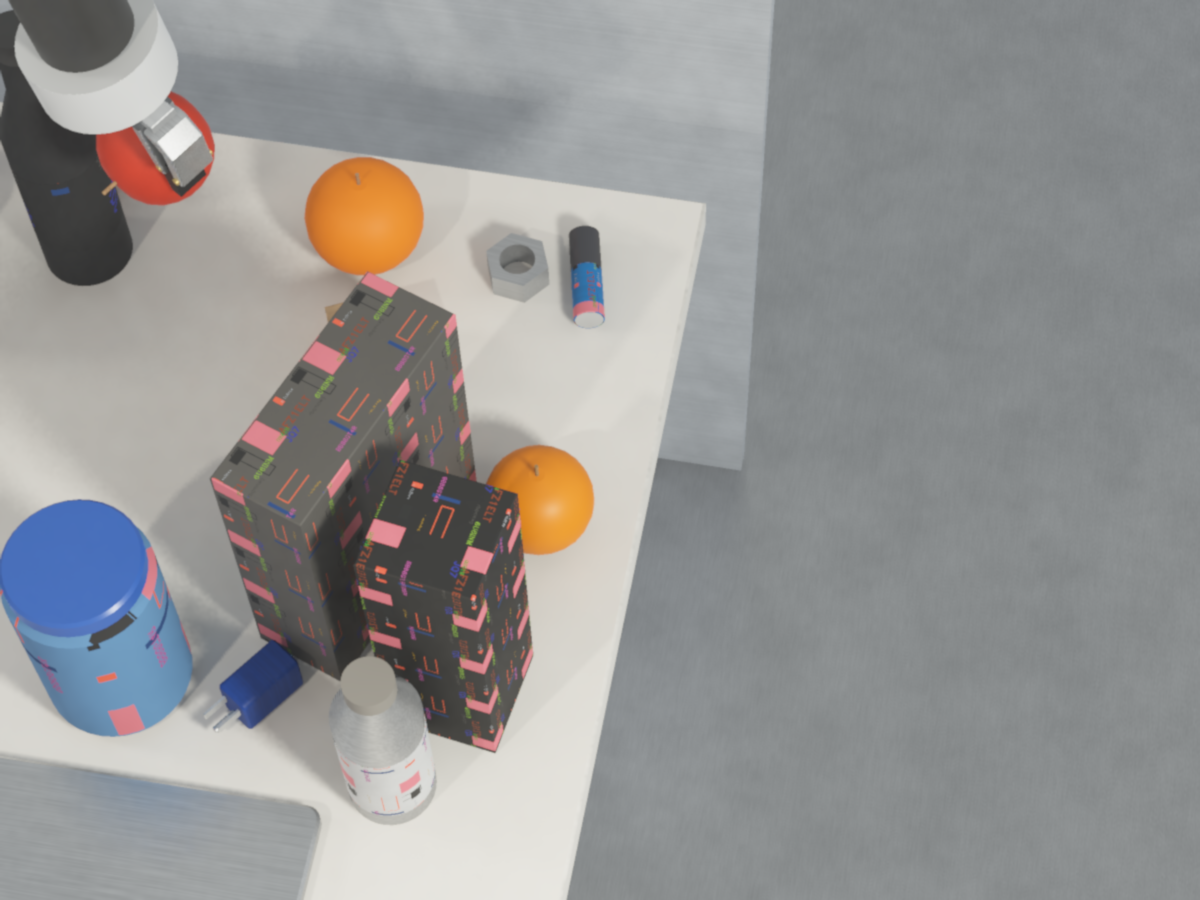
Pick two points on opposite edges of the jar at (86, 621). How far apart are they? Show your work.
Real size ≈ 8.7 cm
Opposite edges: (26, 652), (165, 583)
Size in the image = √((165 - 26)² + (652 - 583)²) = 155 px
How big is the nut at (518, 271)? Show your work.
Real size ≈ 4.9 cm
Opposite edges: (510, 233), (525, 301)
Size in the image = √((525 - 510)² + (301 - 233)²) = 70 px
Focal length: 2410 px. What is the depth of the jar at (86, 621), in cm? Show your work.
Depth = focal length × real size / size in the image = 2410 × 8.7 / 155 = 135.3 cm
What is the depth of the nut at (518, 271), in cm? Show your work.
Depth = focal length × real size / size in the image = 2410 × 4.9 / 70 = 168.7 cm
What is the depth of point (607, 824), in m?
2.293
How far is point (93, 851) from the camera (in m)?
1.415
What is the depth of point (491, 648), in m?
1.356
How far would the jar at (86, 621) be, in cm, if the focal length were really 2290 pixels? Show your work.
Depth = focal length × real size / size in the image = 2290 × 8.7 / 155 = 128.5 cm
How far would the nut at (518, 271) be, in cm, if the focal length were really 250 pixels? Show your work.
Depth = focal length × real size / size in the image = 250 × 4.9 / 70 = 17.5 cm
